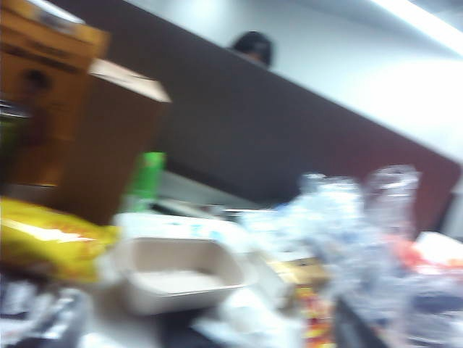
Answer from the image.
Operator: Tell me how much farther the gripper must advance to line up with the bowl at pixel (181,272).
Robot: 0.303 metres.
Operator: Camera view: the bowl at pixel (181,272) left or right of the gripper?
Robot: Left.
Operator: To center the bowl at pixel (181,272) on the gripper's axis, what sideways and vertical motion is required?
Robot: 0.080 metres to the left and 0.295 metres down.
